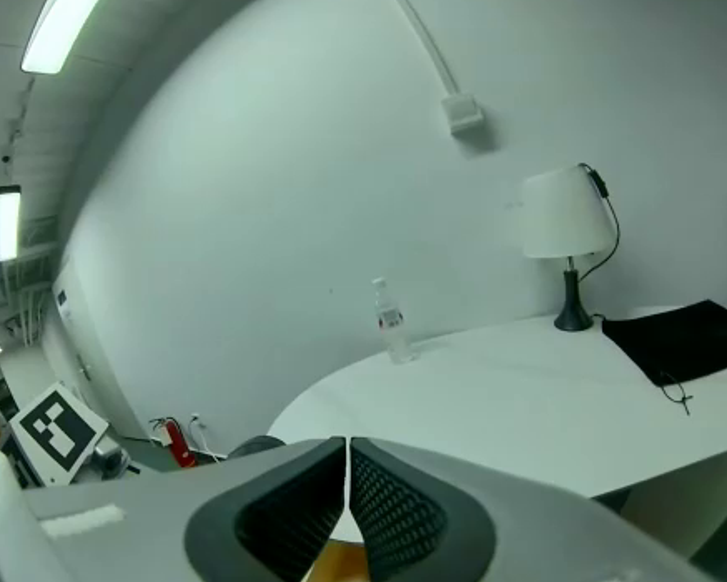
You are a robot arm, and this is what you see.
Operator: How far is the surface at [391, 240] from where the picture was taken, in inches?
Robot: It's 28.3 in away.
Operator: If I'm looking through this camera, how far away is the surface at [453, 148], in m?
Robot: That's 0.614 m.
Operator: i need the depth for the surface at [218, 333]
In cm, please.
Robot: 102.7 cm from the camera.
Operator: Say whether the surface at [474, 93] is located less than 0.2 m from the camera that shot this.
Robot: Nope.
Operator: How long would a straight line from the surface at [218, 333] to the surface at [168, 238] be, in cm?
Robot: Somewhere around 51.5 cm.
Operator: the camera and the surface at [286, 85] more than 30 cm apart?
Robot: Yep.
